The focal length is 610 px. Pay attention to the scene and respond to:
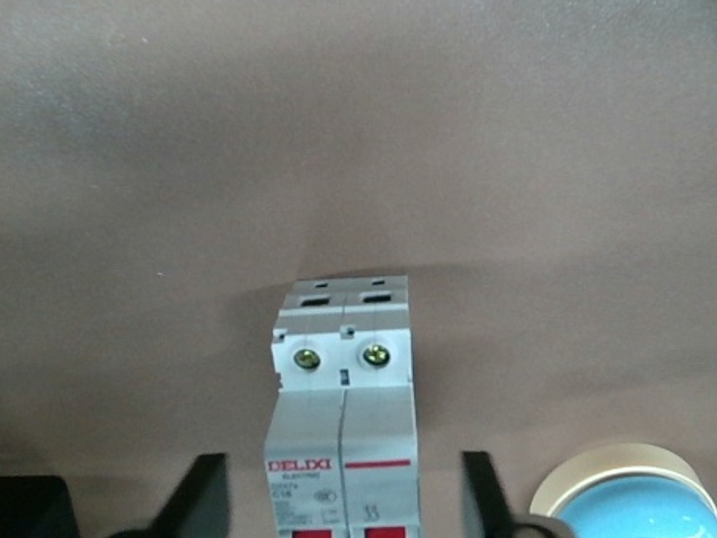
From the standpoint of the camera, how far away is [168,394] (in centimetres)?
21.4

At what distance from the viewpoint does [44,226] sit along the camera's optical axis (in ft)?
0.636

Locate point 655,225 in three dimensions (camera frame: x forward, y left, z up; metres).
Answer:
(0.181, -0.091, 0.013)

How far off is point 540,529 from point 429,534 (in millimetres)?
127

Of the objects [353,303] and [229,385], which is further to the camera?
[229,385]

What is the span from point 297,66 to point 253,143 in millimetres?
26

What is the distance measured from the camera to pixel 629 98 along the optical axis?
16.8cm

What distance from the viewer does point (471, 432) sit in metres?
0.212

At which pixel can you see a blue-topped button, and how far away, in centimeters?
(629,521), 19.0 centimeters

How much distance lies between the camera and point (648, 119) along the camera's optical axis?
170 millimetres

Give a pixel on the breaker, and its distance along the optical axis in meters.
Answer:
[342,452], 0.140 meters

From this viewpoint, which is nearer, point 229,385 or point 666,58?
point 666,58

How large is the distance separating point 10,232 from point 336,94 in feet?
0.371

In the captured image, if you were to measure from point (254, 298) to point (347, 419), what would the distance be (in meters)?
0.065

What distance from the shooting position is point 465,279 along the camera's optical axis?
0.629ft

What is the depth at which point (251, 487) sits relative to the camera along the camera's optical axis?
227 mm

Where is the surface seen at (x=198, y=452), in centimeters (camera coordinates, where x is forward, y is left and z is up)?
(22.2, 5.8, -6.6)

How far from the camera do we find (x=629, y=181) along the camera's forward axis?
0.177 m

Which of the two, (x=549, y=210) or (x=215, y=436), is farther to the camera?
(x=215, y=436)
